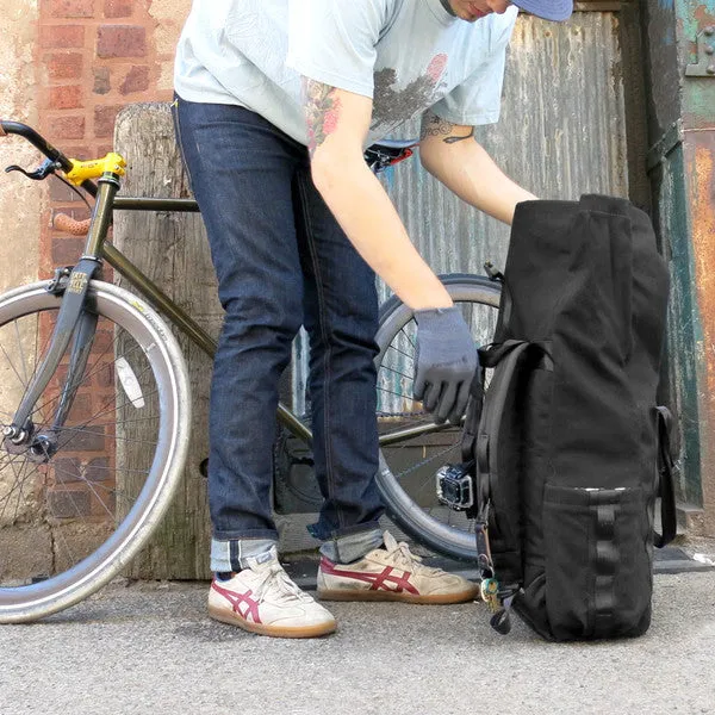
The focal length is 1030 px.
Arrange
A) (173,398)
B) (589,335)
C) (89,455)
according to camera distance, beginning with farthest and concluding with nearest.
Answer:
(89,455) > (173,398) > (589,335)

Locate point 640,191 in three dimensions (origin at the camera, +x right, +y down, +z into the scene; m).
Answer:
(1.00, -0.59, 3.62)

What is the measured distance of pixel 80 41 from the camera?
3.29 meters

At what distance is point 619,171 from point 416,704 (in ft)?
8.06

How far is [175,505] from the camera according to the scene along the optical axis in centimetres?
274

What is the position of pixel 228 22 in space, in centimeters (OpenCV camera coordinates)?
(-28, -74, 226)

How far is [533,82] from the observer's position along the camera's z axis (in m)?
3.66

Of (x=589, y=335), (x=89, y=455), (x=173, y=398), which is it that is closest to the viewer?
(x=589, y=335)

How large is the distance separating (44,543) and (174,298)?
3.21 feet

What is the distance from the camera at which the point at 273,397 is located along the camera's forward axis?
2291 millimetres

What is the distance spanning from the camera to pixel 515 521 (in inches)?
81.0

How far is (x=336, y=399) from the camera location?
8.10 ft

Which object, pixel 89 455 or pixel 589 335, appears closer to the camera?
pixel 589 335

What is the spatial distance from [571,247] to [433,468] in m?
1.49

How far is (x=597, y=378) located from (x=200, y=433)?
1.20 m

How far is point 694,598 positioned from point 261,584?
3.35 feet

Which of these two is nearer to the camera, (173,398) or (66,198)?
(173,398)

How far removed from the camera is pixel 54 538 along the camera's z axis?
321 cm

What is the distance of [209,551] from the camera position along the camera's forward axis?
8.98 ft

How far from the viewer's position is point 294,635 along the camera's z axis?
2121 millimetres

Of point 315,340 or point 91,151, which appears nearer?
point 315,340

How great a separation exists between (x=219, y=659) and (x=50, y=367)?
86 centimetres

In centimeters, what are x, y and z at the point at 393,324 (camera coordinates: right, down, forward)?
(11, -10, 300)
